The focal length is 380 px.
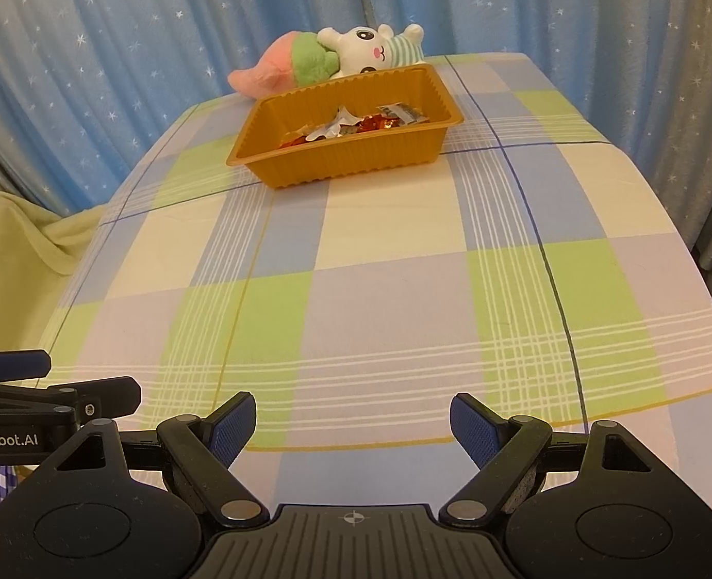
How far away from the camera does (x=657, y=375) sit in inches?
9.01

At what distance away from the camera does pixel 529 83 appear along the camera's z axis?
1.828 ft

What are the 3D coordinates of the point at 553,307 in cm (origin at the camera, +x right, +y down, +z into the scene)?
(16.5, 1.3, 29.3)

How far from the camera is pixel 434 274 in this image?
34.2cm

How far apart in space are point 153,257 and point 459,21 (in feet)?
2.537

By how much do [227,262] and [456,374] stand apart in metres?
0.276

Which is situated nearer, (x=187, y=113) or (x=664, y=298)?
(x=664, y=298)

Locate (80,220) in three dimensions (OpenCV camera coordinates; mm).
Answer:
(-918, -242, 1037)

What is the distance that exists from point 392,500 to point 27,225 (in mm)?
1479

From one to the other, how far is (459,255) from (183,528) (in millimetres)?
334

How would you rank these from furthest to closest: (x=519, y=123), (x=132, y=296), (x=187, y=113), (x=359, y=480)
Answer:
(x=187, y=113) > (x=519, y=123) > (x=132, y=296) > (x=359, y=480)

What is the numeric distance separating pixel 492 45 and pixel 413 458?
0.849 meters

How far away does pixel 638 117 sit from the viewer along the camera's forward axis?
71.9 cm

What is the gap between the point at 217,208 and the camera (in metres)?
0.491

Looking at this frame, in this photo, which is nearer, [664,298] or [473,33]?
[664,298]

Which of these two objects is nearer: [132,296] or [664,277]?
[664,277]

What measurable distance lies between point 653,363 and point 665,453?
0.075m

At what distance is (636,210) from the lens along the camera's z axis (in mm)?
335

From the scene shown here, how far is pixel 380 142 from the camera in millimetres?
410

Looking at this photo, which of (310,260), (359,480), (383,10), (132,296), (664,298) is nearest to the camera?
(359,480)

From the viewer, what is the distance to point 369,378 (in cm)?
29.2

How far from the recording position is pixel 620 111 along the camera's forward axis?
0.737 meters

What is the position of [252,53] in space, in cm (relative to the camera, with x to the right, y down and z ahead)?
(-24.7, -57.5, 78.6)
